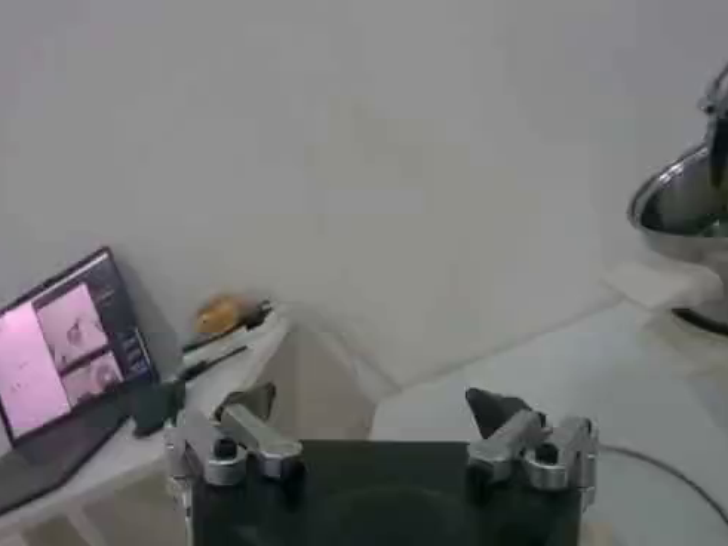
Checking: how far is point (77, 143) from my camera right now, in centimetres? 77.0 centimeters.
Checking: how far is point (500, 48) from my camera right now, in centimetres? 64.3 centimeters.
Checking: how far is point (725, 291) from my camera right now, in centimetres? 31.4 centimeters.
